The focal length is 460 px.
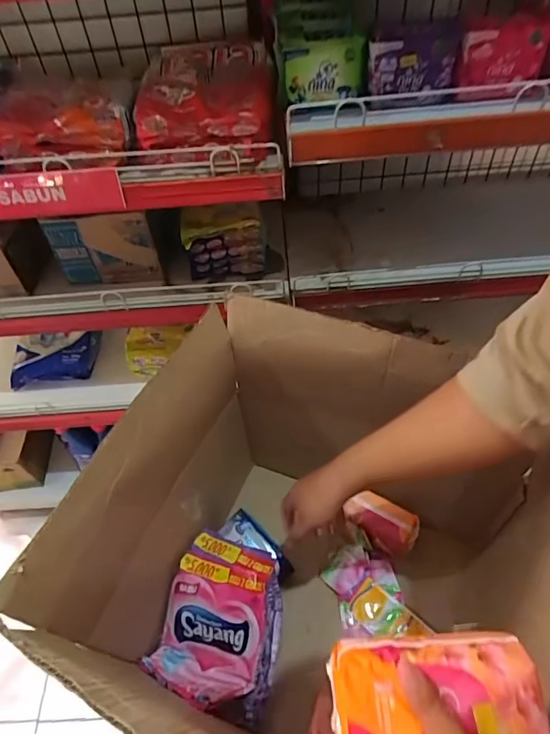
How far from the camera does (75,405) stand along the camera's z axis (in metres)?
1.00

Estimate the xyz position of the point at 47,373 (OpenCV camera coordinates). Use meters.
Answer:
(-0.514, 0.015, 1.041)

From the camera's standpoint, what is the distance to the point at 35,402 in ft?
3.25

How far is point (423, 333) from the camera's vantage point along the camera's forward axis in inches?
44.25

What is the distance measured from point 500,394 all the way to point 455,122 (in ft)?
1.40

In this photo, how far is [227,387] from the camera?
0.64 metres

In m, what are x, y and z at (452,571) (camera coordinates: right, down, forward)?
(0.282, 0.326, 0.734)

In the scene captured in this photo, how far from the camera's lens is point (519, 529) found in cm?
55.7

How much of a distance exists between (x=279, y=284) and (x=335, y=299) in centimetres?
10.6

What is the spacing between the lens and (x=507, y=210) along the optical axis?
1.10 meters

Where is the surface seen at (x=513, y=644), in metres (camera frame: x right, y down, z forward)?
(0.163, 0.189, 0.315)

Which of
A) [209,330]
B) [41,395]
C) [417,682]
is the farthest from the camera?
[41,395]

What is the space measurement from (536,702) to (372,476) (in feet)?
0.71

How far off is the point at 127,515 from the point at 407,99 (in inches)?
24.50

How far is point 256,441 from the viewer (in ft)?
2.59

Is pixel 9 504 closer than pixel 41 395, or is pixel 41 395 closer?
pixel 41 395

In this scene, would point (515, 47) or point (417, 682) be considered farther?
point (515, 47)

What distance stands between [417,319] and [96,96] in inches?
31.73

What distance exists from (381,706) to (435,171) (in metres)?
1.06

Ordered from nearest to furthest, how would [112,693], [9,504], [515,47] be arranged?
[112,693], [515,47], [9,504]

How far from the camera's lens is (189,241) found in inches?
32.41

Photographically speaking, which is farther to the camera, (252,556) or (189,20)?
(189,20)

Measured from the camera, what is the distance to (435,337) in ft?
3.55
